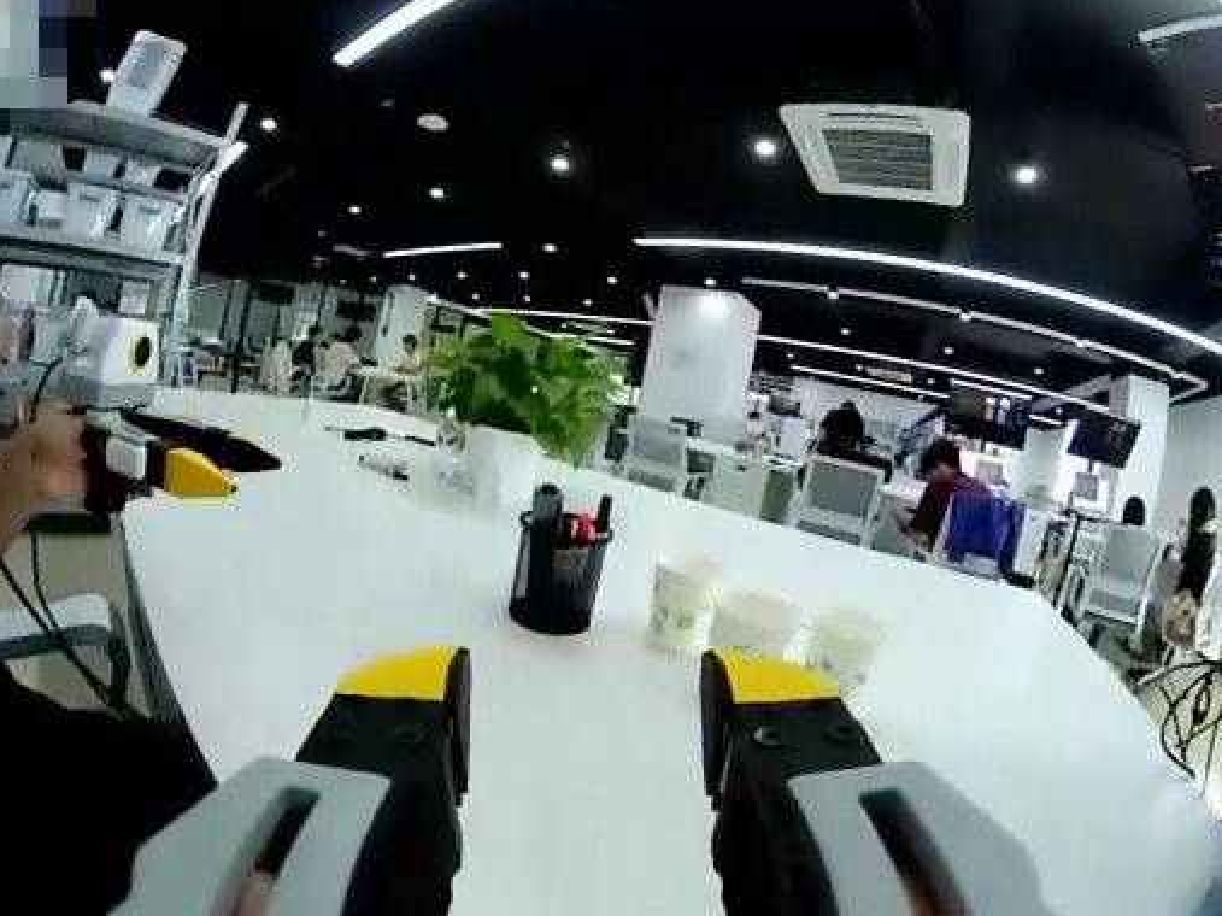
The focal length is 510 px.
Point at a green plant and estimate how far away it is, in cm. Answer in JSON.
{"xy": [500, 377], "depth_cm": 84.1}
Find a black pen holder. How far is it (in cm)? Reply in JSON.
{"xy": [555, 589], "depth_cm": 43.7}
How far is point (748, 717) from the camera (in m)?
0.08
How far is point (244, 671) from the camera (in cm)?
26.0
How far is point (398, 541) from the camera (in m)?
0.59
